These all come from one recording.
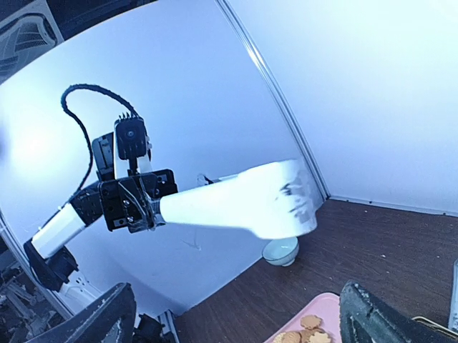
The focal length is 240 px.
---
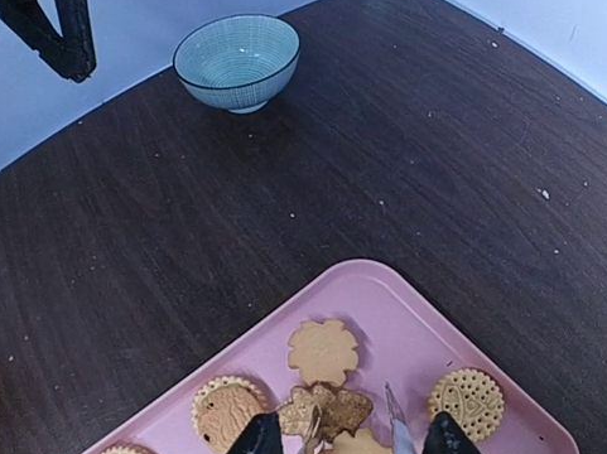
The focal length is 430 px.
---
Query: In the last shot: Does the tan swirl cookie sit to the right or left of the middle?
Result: right
